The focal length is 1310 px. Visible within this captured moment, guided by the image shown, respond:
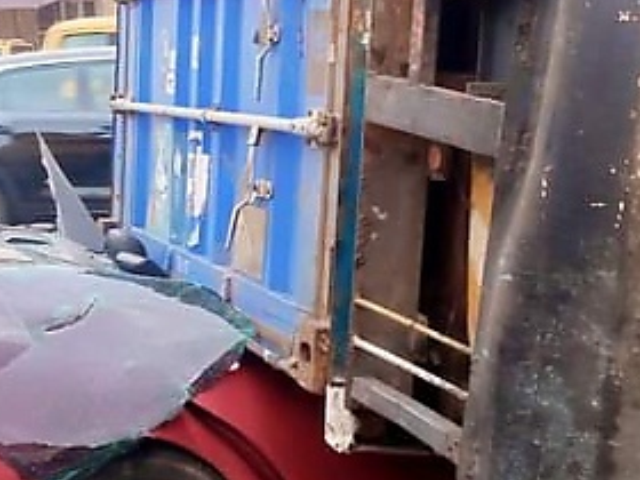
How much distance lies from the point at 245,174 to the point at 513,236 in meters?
1.78

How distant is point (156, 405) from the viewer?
3466mm

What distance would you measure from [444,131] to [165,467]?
124cm

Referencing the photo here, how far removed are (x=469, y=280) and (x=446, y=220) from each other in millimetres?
208

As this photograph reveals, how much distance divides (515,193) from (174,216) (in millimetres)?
2701

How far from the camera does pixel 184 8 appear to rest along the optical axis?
4.92m

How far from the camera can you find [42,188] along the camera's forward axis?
35.2 feet

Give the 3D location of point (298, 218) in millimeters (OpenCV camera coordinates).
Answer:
(-61, -61, 3666)

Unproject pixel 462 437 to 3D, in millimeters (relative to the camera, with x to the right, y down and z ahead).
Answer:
(288, 399, 2637)

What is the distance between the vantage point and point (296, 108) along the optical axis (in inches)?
146

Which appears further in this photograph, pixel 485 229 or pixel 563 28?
pixel 485 229

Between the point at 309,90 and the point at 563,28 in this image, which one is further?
the point at 309,90

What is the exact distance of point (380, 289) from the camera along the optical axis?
3.33 metres

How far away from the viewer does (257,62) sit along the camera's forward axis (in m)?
4.05

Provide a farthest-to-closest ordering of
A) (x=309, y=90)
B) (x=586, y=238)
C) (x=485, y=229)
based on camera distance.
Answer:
1. (x=309, y=90)
2. (x=485, y=229)
3. (x=586, y=238)

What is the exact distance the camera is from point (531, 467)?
2.47m

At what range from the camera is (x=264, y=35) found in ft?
12.9

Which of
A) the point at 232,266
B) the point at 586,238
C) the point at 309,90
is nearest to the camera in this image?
the point at 586,238

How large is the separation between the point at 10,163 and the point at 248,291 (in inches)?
274

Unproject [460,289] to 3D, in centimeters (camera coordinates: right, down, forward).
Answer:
(36, 12, 332)

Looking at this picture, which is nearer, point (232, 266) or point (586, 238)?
point (586, 238)

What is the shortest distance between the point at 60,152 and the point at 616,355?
8360 mm

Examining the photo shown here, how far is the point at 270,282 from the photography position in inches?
151
